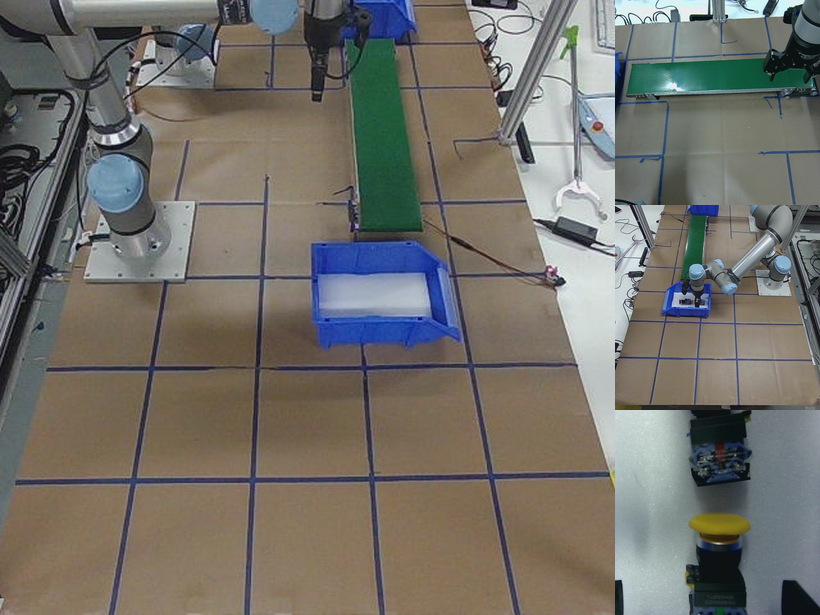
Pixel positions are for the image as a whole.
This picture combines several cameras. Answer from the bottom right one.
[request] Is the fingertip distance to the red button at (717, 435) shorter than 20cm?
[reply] Yes
